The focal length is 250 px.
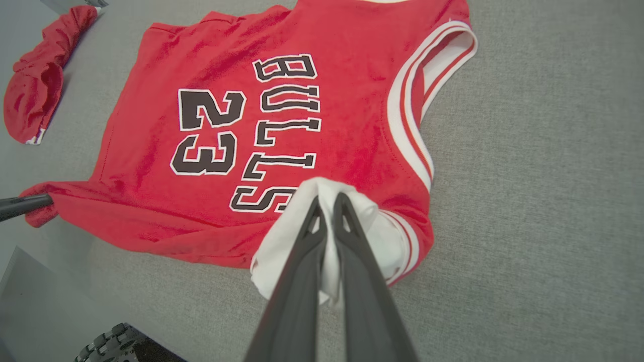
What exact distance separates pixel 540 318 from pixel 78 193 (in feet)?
1.27

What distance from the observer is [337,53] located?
0.743 ft

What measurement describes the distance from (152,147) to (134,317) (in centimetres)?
17.6

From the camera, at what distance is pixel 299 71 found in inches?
9.08

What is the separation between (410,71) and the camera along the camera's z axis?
190 millimetres

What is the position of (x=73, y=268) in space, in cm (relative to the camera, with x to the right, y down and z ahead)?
(-29.8, 10.5, 28.5)

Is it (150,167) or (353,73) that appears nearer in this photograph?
(353,73)

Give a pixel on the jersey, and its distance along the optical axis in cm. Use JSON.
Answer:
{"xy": [282, 115], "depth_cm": 22.2}

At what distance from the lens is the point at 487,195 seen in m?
0.17

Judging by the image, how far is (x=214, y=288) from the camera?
0.699ft

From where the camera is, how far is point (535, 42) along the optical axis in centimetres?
18.9

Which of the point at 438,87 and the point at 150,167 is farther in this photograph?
the point at 150,167

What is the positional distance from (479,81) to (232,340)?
288mm

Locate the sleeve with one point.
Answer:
(282, 239)

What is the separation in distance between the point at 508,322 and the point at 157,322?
0.949 feet

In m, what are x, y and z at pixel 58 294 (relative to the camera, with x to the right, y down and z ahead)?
(-0.340, 0.147, 0.301)

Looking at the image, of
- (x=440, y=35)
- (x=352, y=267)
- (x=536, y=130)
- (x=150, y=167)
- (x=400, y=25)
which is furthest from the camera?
(x=150, y=167)

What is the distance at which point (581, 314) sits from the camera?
13.8 centimetres

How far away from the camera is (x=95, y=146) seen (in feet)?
1.01
